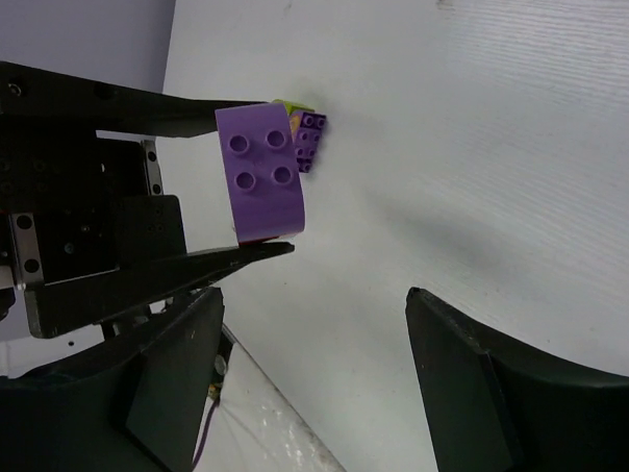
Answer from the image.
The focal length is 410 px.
- Is the spot at column 165, row 259 more than 6 inches from where the picture was taken? Return a boolean.
- True
- Quick one: depth of the spot at column 594, row 352 in inches?
- Estimated at 10.2 inches.
- Between the spot at column 594, row 352 and the spot at column 234, row 411, what's the distance in inches?
- Somewhere around 18.2 inches.
- Check the photo: how much farther is the spot at column 161, row 252 than the spot at column 480, row 438 in inches?
- Around 6.3 inches, I think.
